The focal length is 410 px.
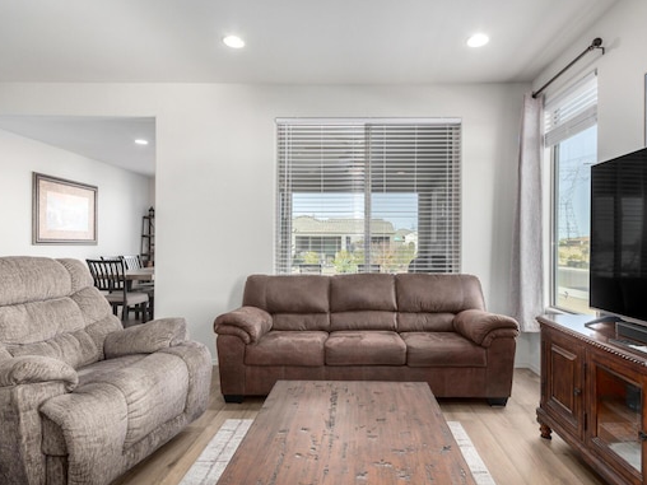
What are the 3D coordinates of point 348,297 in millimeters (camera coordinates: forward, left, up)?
(3583, -220, -475)

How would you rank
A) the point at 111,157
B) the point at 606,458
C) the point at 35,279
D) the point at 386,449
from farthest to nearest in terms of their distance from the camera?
the point at 111,157, the point at 35,279, the point at 606,458, the point at 386,449

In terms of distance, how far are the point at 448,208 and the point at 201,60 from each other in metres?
2.57

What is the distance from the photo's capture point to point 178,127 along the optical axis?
161 inches

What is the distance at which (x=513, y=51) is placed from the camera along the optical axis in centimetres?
320

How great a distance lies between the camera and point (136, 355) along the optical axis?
254 cm

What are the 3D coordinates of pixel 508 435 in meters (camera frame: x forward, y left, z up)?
(2.44, -1.13, -1.18)

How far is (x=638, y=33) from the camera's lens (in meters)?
2.35

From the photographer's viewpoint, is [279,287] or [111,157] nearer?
[279,287]

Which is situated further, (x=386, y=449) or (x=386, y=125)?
(x=386, y=125)

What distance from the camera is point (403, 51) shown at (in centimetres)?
325

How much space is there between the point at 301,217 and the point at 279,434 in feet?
8.90

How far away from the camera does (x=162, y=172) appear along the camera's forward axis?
13.4 feet

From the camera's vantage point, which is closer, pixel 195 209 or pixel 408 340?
pixel 408 340

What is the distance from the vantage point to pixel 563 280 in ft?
11.2

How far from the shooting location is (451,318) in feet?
11.3

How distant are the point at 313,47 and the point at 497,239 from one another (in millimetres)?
2359

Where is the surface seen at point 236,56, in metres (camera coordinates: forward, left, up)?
(3.45, 0.70, 1.51)

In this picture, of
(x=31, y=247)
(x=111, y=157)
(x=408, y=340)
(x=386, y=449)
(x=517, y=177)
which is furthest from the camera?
(x=111, y=157)

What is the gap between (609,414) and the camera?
5.97 ft

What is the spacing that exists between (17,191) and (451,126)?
5591 mm

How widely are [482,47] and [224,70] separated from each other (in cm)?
217

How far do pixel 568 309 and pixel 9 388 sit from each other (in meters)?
3.63
